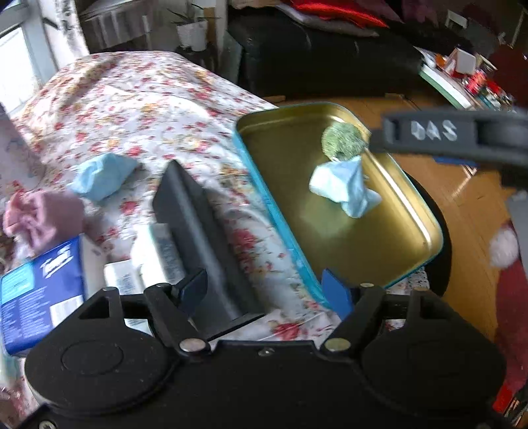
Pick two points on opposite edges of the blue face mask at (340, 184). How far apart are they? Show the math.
Physical span ≈ 7.5 cm
Edge pixels: (329, 162), (357, 217)
Span in the image = √((357 - 329)² + (217 - 162)²) = 62 px
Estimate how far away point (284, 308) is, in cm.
22.1
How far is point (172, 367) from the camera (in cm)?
5.0
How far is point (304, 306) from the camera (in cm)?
22.6
